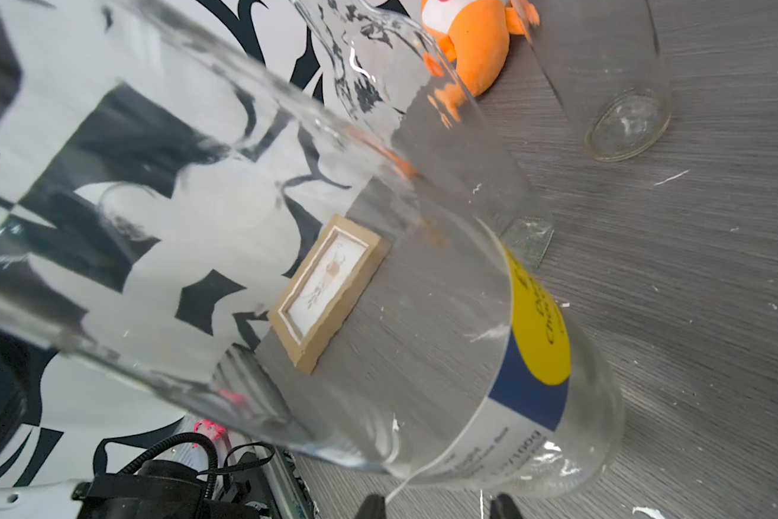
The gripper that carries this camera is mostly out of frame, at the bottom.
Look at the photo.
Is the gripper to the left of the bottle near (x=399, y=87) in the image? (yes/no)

No

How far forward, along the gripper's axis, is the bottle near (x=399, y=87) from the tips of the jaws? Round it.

18cm ahead.

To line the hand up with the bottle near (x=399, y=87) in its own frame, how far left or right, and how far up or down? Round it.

You'd move 3cm to the left and 8cm up.

